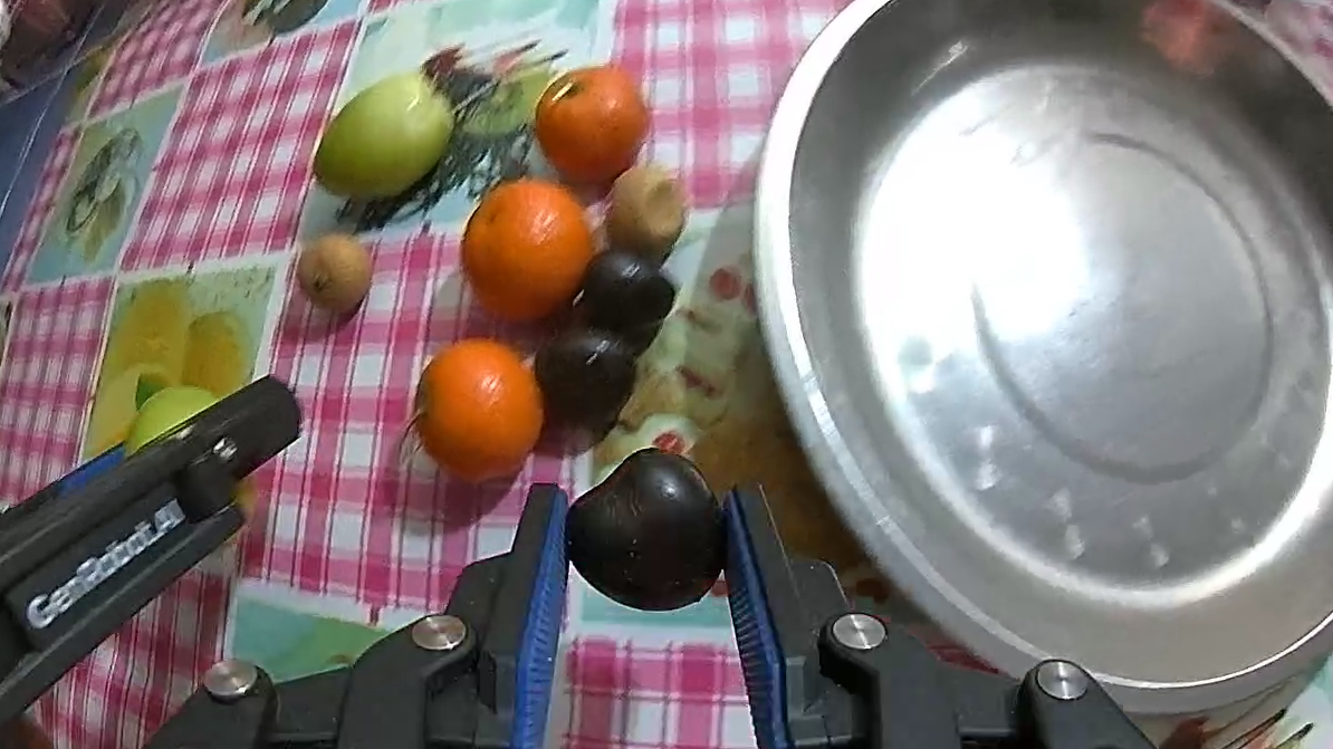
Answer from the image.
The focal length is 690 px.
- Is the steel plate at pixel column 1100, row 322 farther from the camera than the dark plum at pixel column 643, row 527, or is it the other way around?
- The more distant is the steel plate.
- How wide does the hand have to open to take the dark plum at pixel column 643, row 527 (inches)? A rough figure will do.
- I'd put it at 1 in.
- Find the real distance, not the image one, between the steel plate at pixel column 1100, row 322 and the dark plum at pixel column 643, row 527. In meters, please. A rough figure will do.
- ~0.15 m
